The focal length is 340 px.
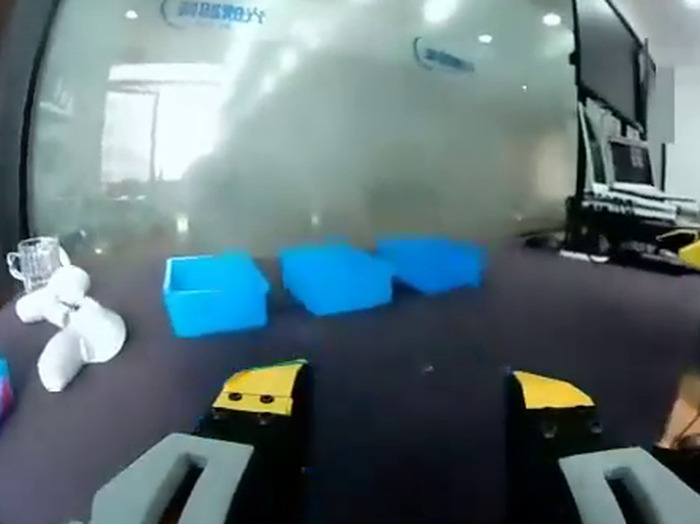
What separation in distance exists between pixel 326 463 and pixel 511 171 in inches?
43.71

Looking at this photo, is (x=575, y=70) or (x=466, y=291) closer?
(x=466, y=291)

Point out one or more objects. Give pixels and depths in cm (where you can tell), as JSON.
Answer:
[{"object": "frosted glass wall", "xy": [337, 98]}, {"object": "dark desk", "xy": [417, 351], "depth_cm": 31.5}]

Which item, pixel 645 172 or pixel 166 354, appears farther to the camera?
pixel 645 172

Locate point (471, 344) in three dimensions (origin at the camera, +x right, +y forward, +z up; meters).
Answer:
(0.120, 0.318, -0.087)

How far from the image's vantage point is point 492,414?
0.210 m

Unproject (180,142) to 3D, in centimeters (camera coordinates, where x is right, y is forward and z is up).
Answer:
(-34.4, 57.5, 22.0)

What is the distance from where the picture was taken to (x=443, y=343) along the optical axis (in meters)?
0.327

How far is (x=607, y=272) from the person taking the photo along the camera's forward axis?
0.517 meters

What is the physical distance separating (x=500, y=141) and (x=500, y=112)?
0.321 feet

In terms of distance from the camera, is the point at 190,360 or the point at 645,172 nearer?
the point at 190,360

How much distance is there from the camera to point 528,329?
338 millimetres

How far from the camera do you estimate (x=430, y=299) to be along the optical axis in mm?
453

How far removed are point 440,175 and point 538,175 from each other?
1.730 ft

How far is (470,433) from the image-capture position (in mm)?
195

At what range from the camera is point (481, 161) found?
948 millimetres

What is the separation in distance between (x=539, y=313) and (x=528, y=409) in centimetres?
35.5

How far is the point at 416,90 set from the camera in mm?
783
